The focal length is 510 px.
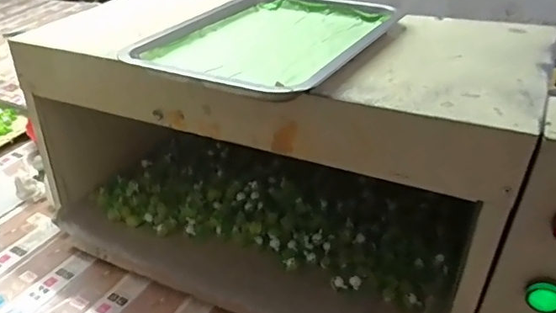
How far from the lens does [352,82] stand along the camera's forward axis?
0.50 metres

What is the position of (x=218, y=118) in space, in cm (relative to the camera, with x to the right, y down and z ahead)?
(-6.3, -3.9, 52.5)

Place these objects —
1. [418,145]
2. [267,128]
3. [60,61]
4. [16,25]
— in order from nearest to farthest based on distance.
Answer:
[418,145] → [267,128] → [60,61] → [16,25]

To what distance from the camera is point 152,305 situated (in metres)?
0.60

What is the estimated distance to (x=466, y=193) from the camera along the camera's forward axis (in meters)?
0.45

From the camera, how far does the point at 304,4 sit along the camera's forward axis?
2.264 feet

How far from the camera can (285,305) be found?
1.959 feet

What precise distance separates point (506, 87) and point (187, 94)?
297 mm

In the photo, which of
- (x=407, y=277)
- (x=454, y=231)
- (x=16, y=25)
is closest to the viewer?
(x=407, y=277)

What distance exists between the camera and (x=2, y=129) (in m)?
0.96

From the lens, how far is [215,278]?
634mm

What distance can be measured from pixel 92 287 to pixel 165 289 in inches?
3.77

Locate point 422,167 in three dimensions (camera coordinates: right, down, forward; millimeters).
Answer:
(122, 11, 456)

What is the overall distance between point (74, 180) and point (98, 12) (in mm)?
258

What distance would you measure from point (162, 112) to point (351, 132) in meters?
0.21

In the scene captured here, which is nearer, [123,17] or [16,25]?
[123,17]

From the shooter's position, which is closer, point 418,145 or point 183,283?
point 418,145

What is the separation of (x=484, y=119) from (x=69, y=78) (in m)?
0.45

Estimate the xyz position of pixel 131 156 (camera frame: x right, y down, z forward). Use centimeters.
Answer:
(-24.5, -0.1, 82.3)

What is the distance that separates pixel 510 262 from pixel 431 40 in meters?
0.26

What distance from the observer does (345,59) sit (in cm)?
49.5

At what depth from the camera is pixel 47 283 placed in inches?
24.58

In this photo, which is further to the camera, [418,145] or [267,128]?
[267,128]
